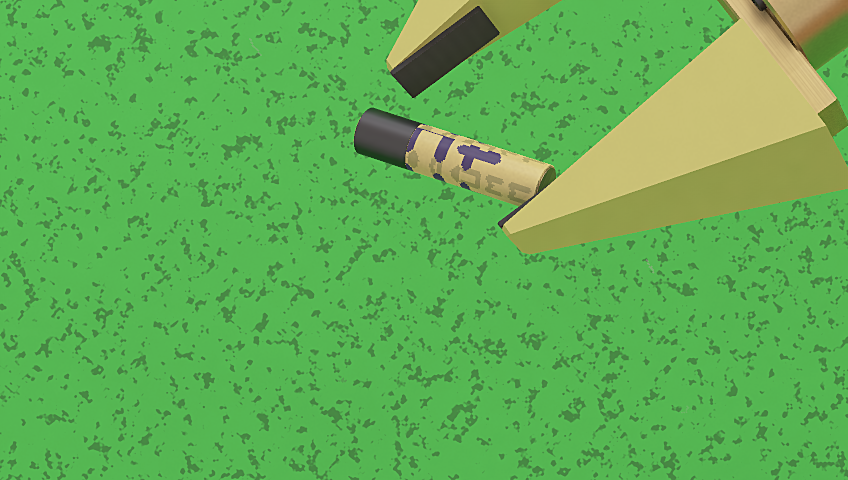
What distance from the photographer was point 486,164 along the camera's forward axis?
0.619m

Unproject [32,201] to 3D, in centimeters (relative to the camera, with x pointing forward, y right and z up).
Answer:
(83.0, -11.1, 1.1)

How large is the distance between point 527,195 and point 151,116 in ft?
0.791

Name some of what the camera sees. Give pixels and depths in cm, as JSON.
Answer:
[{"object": "battery", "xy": [450, 157], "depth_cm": 62.2}]

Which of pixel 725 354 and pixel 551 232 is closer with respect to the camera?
pixel 551 232

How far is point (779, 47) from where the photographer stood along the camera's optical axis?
1.980 ft

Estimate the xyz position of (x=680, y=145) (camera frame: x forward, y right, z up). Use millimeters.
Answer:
(596, 52, 19)

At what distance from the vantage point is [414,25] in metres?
0.628

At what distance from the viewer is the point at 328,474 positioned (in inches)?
32.32

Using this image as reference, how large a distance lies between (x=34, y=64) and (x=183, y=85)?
4.3 cm

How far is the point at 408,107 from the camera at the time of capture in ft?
2.735

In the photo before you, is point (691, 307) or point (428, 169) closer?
point (428, 169)

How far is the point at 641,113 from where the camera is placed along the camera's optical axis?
0.601 m

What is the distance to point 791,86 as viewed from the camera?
58.7 centimetres

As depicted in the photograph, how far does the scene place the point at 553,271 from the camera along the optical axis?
2.717 ft

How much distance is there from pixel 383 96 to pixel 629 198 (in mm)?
240

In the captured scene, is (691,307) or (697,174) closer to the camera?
(697,174)
